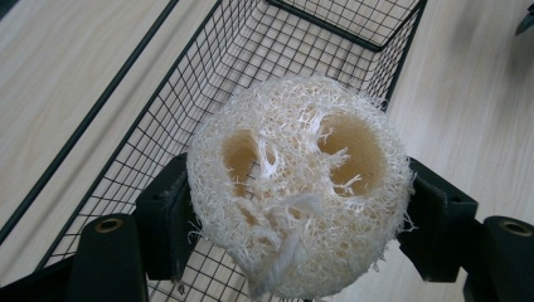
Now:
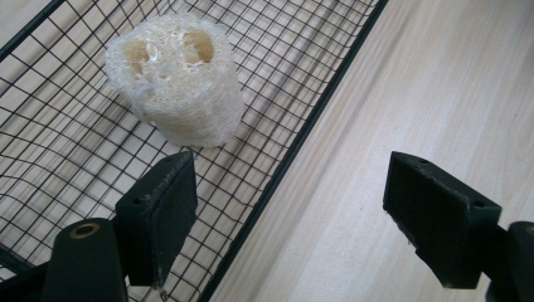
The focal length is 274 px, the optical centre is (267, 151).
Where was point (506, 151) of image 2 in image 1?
[493, 198]
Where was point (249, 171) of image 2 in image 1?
hidden
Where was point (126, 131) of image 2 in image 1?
hidden
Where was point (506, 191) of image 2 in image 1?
hidden
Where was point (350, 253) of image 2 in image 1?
out of view
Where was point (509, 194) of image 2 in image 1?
hidden
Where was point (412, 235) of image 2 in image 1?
on the gripper
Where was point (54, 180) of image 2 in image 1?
hidden
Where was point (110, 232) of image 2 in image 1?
on the gripper
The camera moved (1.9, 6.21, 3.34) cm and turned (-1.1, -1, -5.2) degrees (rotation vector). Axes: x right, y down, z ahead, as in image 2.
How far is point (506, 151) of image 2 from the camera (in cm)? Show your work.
Match in image 1: (493, 198)
Lens distortion: small
Without the rotation = (493, 198) rotated by (1.1, 1, 5.2) degrees = (495, 214)
Shift in y = 214 - 151 = 63 px
Pixels from centre = 214 - 151 = 63 px
Depth = (focal length * move down - pixels from centre * move ahead) / shift = (274 * 6.21 - 63 * 3.34) / 63 = (1701.54 - 210.42) / 63 = 1491.12 / 63 = 23.7 cm
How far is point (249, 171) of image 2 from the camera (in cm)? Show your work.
Match in image 1: hidden, so can't triangulate
Estimated depth ≈ 20.6 cm
